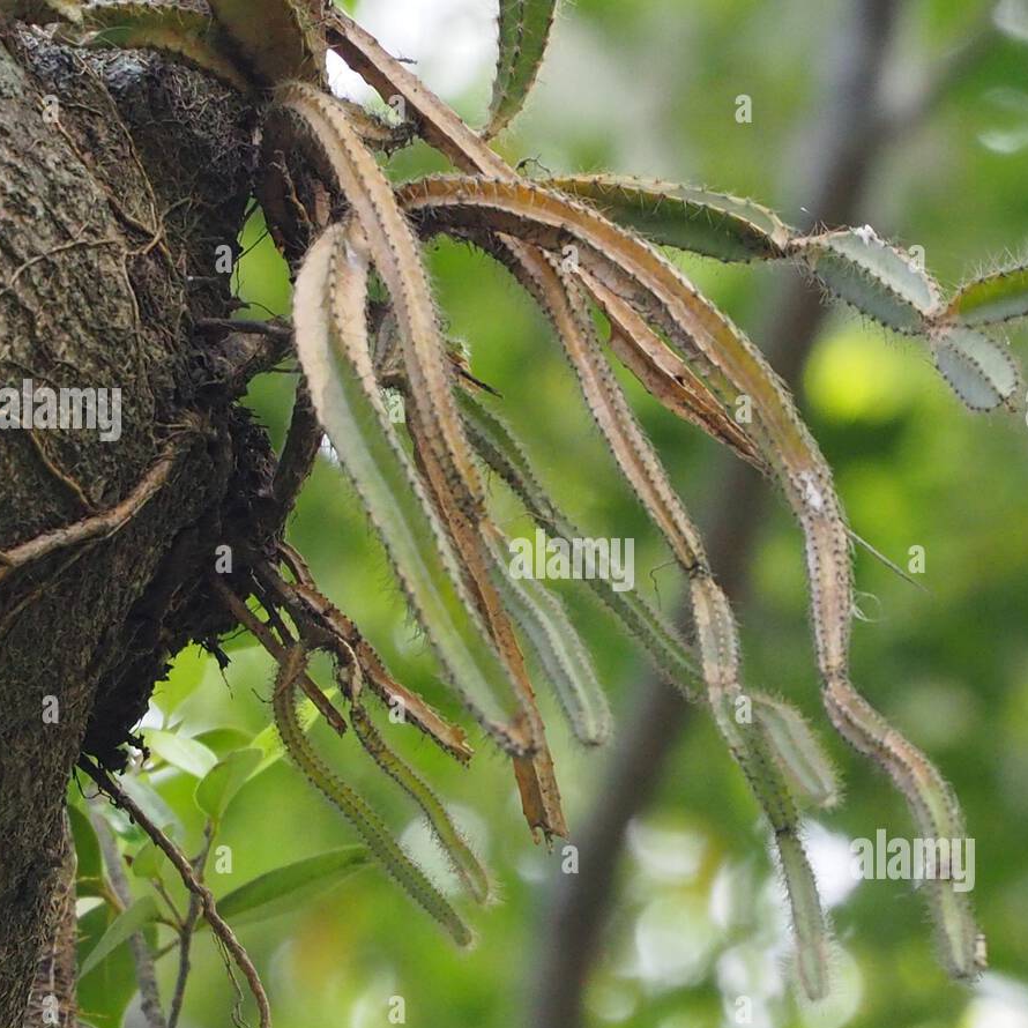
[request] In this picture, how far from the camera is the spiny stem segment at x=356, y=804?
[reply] 45.1 inches
